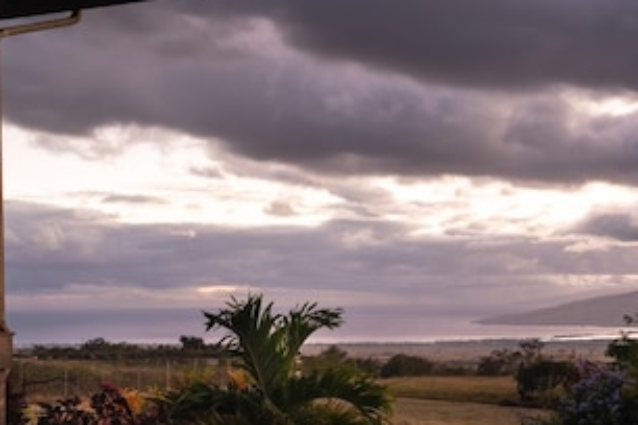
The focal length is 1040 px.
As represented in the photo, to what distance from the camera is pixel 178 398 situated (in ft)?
29.7

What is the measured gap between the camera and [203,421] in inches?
333

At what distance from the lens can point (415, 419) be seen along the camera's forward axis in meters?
23.6

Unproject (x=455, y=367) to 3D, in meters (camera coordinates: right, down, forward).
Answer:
(5.13, 5.83, 38.44)

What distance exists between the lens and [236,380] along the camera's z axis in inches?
374

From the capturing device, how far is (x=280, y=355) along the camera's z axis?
28.5ft

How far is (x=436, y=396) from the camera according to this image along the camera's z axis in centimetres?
2917

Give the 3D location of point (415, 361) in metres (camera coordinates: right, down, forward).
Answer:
(3.64, 5.60, 38.56)

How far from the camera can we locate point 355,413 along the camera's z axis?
8441 millimetres

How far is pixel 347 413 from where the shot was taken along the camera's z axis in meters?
8.39

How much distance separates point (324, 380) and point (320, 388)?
8cm

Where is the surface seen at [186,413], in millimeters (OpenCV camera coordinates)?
(-1106, 1684, 8636)

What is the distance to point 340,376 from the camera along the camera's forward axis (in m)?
8.49

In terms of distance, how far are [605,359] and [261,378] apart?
15.5m
